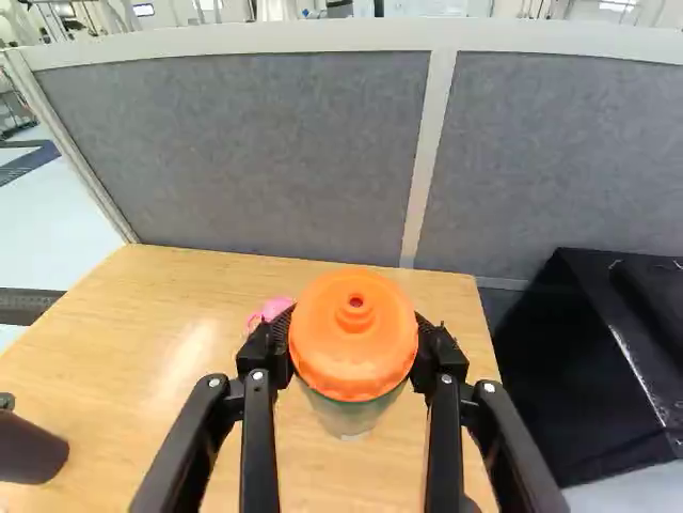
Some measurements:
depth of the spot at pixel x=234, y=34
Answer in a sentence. The spot at pixel x=234, y=34 sits about 423 mm away.
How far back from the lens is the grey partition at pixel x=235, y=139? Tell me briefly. Roughly 553 mm from the viewpoint.
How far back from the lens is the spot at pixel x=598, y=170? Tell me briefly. Around 492 mm.
